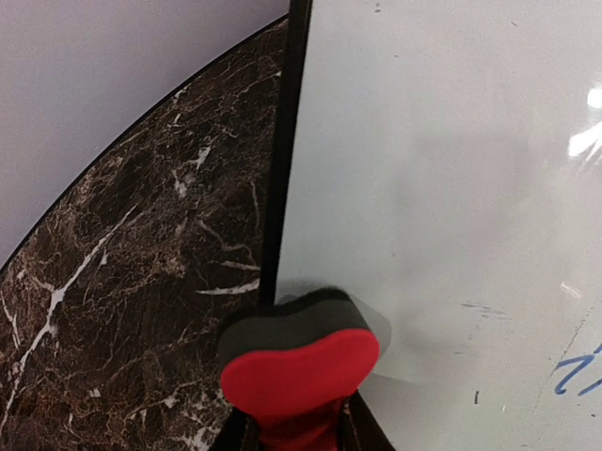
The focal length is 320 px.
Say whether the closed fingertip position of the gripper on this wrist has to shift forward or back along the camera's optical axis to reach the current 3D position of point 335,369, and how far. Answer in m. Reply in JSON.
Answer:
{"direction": "back", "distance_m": 0.021}

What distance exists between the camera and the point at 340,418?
0.261ft

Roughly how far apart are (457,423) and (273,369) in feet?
0.257

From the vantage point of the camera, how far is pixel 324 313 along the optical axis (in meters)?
0.076

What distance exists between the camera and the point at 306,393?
0.072 metres

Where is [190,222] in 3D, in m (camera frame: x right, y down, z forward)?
(-0.066, -0.003, 0.203)

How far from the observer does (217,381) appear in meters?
0.160

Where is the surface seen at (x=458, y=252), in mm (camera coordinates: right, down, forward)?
(40, 6, 71)

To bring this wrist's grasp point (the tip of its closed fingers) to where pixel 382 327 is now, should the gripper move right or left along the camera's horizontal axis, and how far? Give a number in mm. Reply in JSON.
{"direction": "right", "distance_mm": 23}

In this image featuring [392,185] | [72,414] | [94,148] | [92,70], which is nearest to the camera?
[392,185]

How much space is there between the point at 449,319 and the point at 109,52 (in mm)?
303

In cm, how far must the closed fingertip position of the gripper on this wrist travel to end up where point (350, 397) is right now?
1.8

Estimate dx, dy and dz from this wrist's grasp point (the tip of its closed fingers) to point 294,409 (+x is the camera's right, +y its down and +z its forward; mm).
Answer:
(-2, -7, -19)

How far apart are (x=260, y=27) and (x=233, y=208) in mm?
231

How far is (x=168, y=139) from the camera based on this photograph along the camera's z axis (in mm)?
238

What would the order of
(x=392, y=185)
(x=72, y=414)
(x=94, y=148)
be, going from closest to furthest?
1. (x=392, y=185)
2. (x=72, y=414)
3. (x=94, y=148)

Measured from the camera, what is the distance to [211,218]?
201 millimetres

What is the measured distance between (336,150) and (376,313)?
0.148ft

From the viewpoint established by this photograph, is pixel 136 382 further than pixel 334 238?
Yes

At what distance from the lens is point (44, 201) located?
259 millimetres

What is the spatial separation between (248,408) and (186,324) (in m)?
0.118

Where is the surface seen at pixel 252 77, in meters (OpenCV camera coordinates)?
(-0.034, -0.125, 0.248)

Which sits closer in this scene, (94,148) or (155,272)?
(155,272)

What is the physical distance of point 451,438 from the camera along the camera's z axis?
0.093 metres

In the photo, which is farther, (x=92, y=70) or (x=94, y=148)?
(x=94, y=148)

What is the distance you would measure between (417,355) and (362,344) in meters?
0.027

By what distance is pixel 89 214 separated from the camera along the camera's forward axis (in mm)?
226
